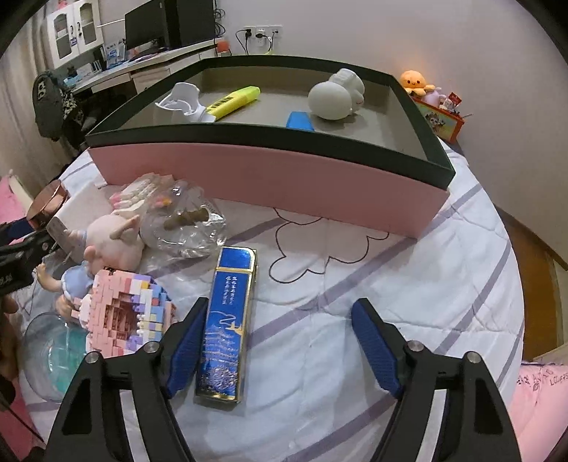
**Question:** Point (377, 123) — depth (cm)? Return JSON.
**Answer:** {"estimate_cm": 23.3}

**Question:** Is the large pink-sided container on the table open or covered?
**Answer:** It is open at the top, with its contents visible.

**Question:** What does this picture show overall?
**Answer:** A robot gripper's view of a cloth-covered table in a room, with a large open container and an assortment of toys and small items.

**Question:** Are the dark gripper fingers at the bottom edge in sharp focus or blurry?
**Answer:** The gripper fingers look blurry.

